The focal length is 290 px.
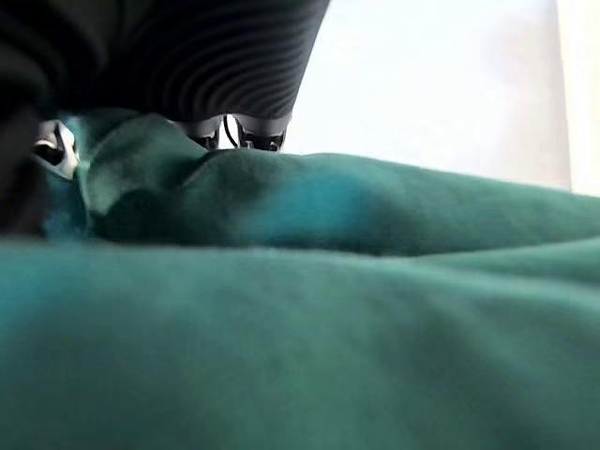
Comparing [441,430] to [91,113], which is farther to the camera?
[91,113]

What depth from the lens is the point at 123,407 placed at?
29mm

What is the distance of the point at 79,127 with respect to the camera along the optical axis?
0.064m

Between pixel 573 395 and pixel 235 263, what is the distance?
1.63 inches

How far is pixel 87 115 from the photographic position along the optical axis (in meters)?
0.064

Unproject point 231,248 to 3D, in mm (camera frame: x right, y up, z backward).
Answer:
(-10, -2, -55)

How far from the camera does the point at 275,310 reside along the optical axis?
0.038 meters

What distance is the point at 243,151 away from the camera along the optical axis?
67 mm

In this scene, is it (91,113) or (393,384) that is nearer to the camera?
(393,384)

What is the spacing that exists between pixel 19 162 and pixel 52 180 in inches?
0.85

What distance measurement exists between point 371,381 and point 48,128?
0.252ft

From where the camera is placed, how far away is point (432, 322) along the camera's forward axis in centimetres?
3.7

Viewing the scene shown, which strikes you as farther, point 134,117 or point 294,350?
point 134,117

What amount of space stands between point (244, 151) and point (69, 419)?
0.055m

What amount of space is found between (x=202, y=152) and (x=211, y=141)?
16 millimetres

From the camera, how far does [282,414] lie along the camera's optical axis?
3.1 cm

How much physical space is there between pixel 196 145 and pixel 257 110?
1.9 cm

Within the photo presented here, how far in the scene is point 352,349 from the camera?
0.117 feet

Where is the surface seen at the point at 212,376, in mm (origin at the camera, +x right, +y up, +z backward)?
(-8, -15, -32)

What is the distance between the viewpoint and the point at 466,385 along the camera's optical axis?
0.108 feet

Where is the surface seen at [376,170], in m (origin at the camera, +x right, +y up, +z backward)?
(0.019, 0.014, -0.062)
